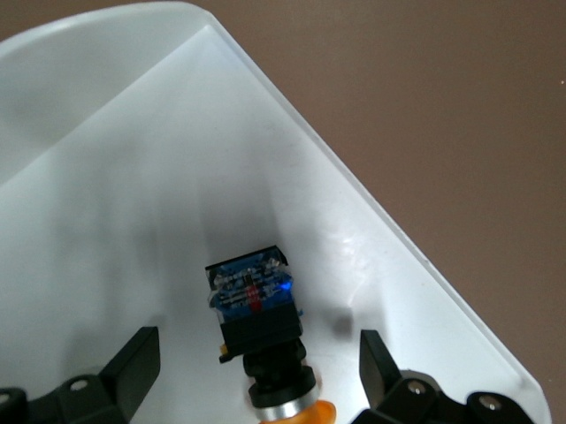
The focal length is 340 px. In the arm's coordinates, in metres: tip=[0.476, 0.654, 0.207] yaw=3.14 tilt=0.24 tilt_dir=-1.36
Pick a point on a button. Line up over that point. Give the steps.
Button: at (255, 299)
Spot straight below the gripper: (262, 337)
Error right in the image ~ -0.001 m
Error up in the image ~ 0.021 m
Image right, in the arm's axes = (cos(yaw), sin(yaw)) = (cos(3.14), sin(3.14)) = (-1.000, 0.002)
Image up, in the arm's axes = (-sin(yaw), cos(yaw)) = (-0.002, -1.000)
Move = error right * image right + error up * image up = -0.001 * (-1.000, 0.002) + 0.021 * (-0.002, -1.000) = (0.001, -0.021) m
Goal = tip + move = (0.476, 0.654) + (0.001, -0.021) = (0.477, 0.633) m
Distance to move = sqrt(0.001**2 + (-0.021)**2) = 0.021 m
Lined up before moving (within 0.02 m)? 0.021 >= 0.02, so no
